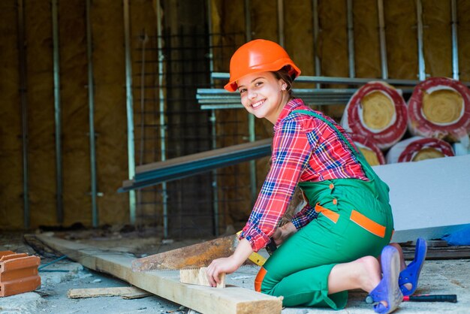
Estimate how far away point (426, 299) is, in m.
2.335
